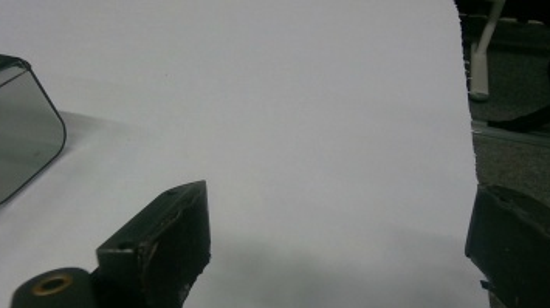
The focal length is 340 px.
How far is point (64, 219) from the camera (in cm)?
15.4
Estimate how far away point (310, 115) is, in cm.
20.9
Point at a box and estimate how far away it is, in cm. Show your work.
Position in the image: (13, 140)
Opposite edges: (21, 59), (21, 188)
Size in pixels = 188 - 59 = 129 px
Actual size ~ 6.1 cm
Depth = focal length * actual size / size in pixels = 340 * 6.1 / 129 = 16.1 cm
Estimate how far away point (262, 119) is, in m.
0.205
